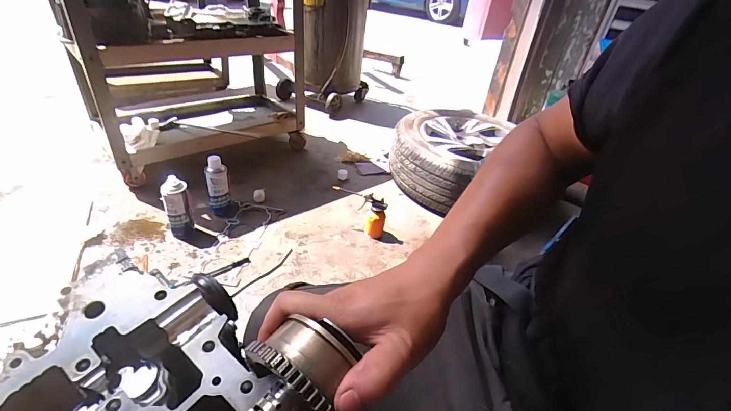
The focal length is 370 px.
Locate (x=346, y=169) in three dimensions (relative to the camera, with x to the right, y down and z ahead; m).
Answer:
(-0.078, -0.150, 1.548)

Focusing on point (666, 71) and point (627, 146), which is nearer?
point (666, 71)

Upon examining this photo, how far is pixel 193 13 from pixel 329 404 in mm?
1645

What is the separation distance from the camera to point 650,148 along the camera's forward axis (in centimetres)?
24.1

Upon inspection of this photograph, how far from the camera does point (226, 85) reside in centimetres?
244.6

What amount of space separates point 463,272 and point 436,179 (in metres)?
1.028

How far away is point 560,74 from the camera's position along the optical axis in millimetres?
1881

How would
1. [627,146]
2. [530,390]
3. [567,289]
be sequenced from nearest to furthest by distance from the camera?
[627,146] → [567,289] → [530,390]

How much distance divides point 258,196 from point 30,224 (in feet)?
2.306

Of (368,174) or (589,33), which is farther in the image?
(589,33)

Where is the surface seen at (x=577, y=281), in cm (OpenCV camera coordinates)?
(18.1, 6.5, 31.6)

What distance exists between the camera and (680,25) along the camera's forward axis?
22.7 cm

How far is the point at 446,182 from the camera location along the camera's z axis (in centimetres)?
128.2

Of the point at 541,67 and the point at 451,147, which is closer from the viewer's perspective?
the point at 451,147

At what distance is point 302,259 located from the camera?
1.068m

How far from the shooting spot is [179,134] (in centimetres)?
148.1

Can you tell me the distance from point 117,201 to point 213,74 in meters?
1.651

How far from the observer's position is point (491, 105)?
2187 mm

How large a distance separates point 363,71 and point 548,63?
130.1 cm

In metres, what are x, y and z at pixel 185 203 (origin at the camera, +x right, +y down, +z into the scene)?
(-0.514, -0.005, 1.055)

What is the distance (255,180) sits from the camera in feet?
4.452

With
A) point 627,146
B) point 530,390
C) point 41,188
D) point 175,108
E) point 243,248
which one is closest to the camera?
point 627,146

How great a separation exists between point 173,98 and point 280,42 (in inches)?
45.76
